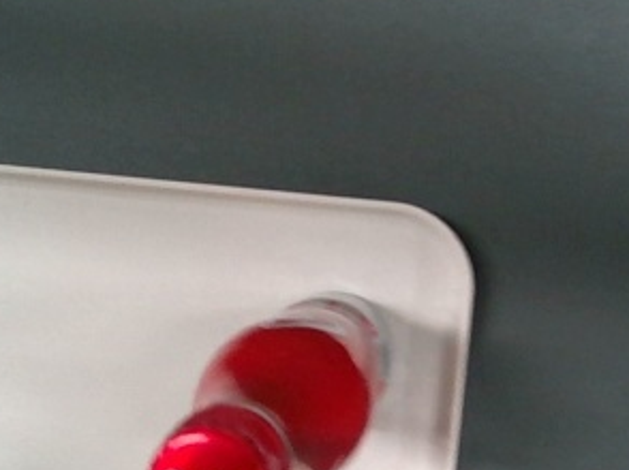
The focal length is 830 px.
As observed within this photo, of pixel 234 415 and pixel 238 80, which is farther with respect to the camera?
pixel 238 80

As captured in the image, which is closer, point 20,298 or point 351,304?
point 351,304

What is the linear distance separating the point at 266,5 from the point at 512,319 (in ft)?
0.559

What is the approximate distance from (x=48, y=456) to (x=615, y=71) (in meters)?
0.294

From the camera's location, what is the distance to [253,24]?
358 millimetres

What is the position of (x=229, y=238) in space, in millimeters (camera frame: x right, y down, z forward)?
(-35, 1, 358)

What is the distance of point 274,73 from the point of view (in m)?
0.357

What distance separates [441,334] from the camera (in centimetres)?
34.4

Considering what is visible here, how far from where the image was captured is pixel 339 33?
0.353 m

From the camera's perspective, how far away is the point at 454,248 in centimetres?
34.1

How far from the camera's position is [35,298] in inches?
14.54

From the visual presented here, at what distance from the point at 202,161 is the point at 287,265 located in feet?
0.192

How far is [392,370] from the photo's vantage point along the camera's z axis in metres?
0.347

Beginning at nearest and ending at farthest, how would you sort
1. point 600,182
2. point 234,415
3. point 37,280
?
point 234,415 < point 600,182 < point 37,280

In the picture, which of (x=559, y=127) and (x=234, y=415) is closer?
(x=234, y=415)

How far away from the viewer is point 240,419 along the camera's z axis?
0.593 ft

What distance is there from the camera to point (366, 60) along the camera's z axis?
0.351 m

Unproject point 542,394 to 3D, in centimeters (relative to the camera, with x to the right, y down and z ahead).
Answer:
(9.6, 6.7, 34.0)

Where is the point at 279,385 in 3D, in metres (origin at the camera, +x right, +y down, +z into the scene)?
(-0.009, 0.040, 0.219)

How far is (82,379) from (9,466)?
5.1 centimetres

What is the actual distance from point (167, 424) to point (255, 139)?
12.8 centimetres

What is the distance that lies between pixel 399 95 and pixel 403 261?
0.071 metres

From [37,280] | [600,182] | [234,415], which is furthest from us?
[37,280]
